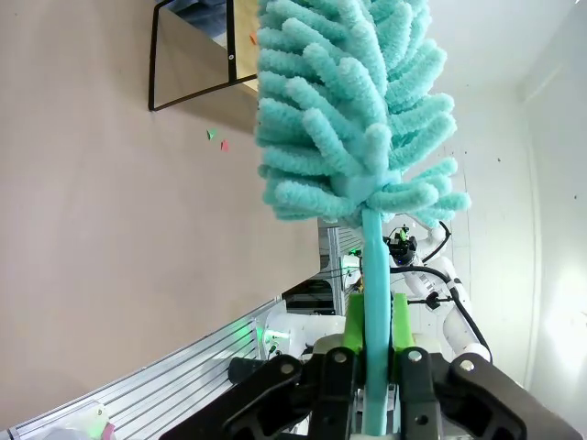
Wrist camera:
Looking through the camera, the point at (494, 209) is about 315.3cm away.
Comparing the point at (389, 133) with the point at (237, 46), the nearer to the camera is the point at (389, 133).
Out of the point at (273, 42) and the point at (475, 20), the one further from the camera is the point at (475, 20).
The depth at the point at (568, 267) is 223.8cm.
From the lens, the point at (295, 194) is about 12.2cm away.
The actual distance between the point at (273, 42) and the point at (295, 194) is close to 6.6cm.
